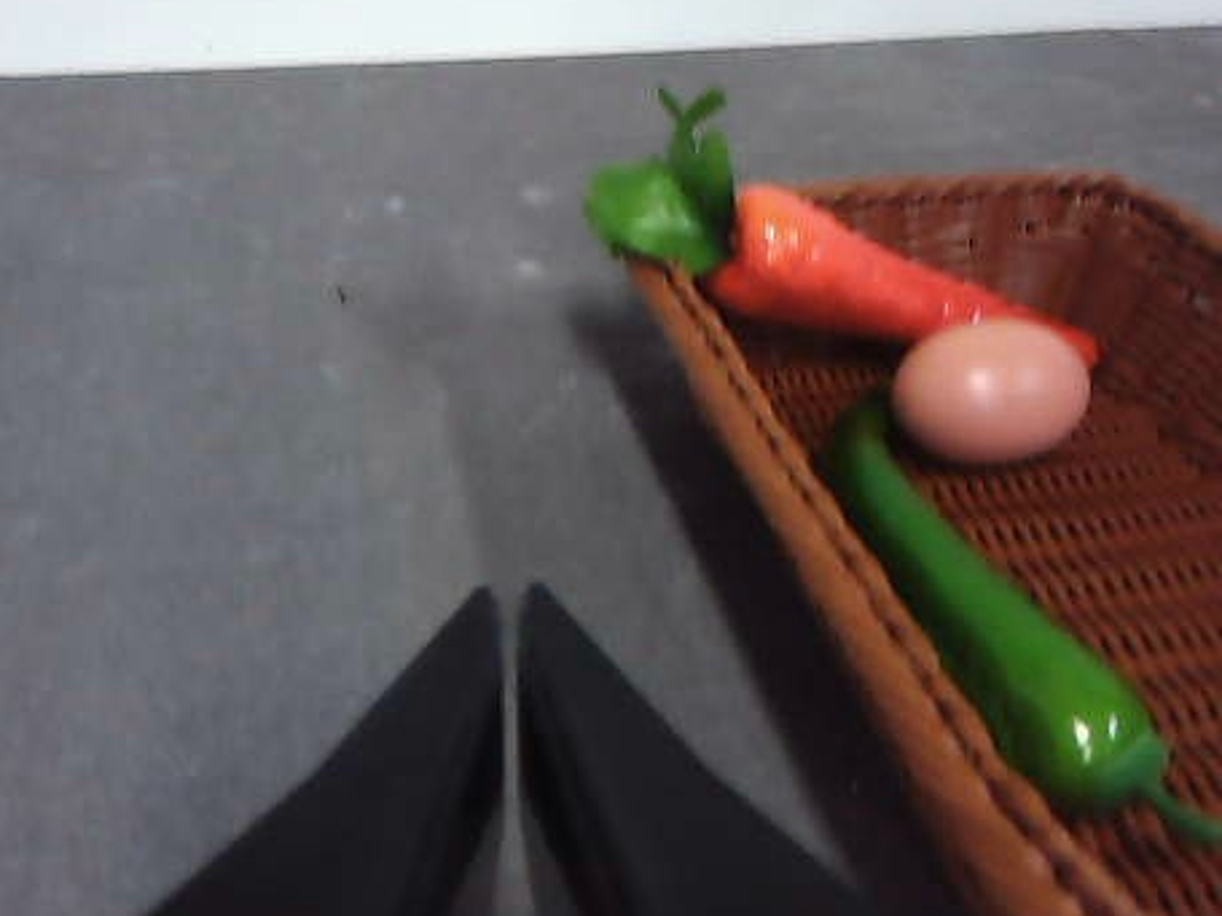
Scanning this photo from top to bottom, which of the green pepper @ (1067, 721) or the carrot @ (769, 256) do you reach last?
The green pepper
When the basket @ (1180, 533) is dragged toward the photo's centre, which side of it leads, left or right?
Left
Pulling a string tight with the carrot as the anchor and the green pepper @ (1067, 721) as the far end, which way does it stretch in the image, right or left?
Right
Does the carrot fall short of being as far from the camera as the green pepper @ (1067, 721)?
No
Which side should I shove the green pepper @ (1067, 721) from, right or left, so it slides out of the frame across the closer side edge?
Left
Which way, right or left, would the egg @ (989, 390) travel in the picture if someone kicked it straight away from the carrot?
Right
